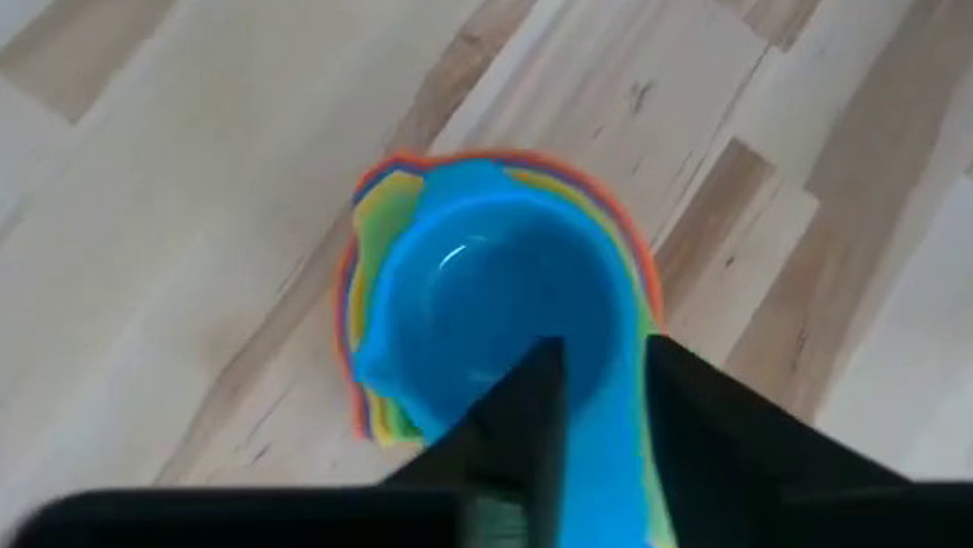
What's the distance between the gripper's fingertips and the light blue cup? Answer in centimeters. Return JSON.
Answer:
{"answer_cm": 4.9}
